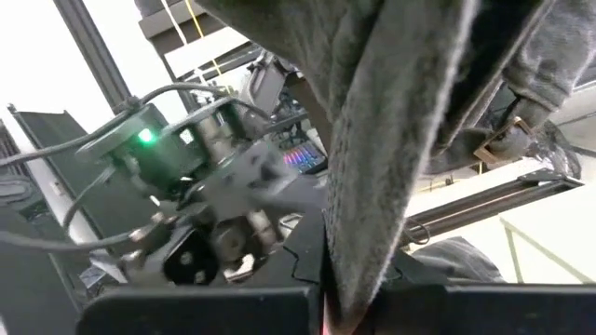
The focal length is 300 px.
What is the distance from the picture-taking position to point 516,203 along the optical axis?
595mm

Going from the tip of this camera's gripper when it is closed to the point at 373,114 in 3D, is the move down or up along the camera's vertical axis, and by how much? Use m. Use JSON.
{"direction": "up", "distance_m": 0.028}

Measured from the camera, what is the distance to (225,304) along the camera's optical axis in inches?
1.37

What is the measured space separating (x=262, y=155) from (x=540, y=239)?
0.281 meters

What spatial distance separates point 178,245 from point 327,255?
15.3 cm

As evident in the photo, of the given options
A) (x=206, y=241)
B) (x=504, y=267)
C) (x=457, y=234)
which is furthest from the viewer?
(x=457, y=234)

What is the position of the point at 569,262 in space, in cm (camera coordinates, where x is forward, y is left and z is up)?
(25.3, -22.5, -8.0)

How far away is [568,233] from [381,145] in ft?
1.094

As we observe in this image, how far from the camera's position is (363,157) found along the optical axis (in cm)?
6.1

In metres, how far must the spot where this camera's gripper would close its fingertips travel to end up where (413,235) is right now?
0.563

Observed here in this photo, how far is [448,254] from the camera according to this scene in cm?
48.0

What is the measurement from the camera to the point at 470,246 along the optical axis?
48.9cm

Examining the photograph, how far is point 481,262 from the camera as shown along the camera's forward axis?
0.455m

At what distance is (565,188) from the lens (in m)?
0.575

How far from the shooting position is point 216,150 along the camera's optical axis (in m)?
0.210

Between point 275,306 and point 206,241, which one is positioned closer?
point 275,306

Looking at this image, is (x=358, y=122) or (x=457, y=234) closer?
(x=358, y=122)

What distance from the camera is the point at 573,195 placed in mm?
328

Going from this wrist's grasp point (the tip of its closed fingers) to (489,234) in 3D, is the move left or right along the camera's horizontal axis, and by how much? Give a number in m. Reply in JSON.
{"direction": "right", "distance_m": 0.332}

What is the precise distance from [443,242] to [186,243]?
1.460 ft

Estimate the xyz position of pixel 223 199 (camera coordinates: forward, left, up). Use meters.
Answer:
(0.203, 0.055, -0.021)

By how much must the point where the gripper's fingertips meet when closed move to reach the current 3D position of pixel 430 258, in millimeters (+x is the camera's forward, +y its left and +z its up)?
(373, -192, -126)

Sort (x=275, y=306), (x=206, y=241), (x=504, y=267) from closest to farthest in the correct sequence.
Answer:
(x=275, y=306) < (x=206, y=241) < (x=504, y=267)

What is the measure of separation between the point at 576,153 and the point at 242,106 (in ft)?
9.908

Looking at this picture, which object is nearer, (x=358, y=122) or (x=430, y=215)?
(x=358, y=122)

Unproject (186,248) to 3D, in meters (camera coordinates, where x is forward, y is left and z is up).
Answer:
(0.201, 0.078, -0.054)

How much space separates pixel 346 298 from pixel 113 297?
0.049 meters
